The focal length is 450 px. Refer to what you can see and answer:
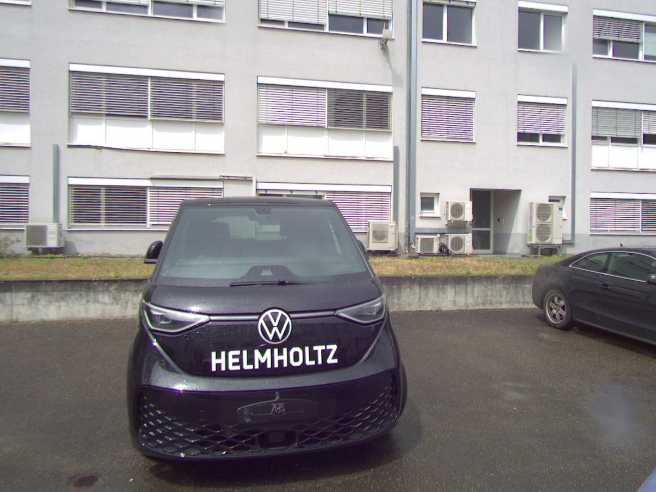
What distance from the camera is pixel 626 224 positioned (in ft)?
53.1

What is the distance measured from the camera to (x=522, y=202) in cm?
1563

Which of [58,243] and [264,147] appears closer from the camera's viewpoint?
[58,243]

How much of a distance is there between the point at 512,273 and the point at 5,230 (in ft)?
42.1

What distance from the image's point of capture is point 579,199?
1572cm

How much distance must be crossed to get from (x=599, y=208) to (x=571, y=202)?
1172 millimetres

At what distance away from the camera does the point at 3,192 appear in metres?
14.8

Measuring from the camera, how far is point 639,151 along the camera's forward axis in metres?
16.3

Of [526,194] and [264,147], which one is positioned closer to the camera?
[264,147]

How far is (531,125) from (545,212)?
9.52 feet

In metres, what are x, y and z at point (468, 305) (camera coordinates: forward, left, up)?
(8.97, -2.76, -1.12)

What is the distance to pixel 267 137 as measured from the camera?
1366cm

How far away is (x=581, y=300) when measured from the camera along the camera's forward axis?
696 cm

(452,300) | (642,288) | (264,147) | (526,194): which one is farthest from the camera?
(526,194)

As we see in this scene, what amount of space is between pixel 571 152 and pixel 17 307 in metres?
16.2

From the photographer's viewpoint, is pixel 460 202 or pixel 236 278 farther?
pixel 460 202

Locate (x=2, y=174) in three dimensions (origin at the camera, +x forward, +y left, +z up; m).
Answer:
(12.05, 8.89, 1.88)

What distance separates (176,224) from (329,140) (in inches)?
422

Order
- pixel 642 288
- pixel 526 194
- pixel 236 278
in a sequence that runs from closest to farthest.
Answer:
1. pixel 236 278
2. pixel 642 288
3. pixel 526 194

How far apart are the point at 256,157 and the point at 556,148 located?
10080 millimetres

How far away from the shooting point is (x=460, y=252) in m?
14.3

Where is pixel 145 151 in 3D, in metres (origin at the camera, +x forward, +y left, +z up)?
(12.77, 5.24, 2.62)

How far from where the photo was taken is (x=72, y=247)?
12468mm
